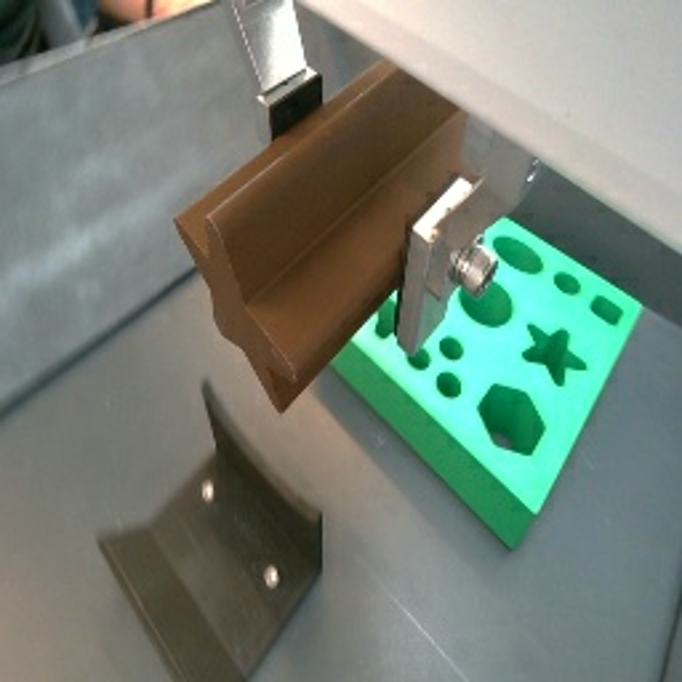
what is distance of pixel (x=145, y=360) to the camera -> 0.417 metres
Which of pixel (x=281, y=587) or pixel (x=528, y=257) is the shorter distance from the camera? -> Pixel (x=281, y=587)
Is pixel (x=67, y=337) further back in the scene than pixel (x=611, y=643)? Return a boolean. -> True
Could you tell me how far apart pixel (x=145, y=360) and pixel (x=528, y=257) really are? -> 0.412 metres
